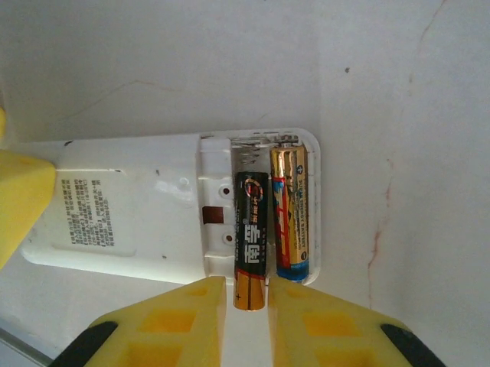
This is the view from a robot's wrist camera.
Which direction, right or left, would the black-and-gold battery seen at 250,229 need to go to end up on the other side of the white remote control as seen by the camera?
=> Left
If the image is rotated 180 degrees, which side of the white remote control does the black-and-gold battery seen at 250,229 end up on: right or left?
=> Left
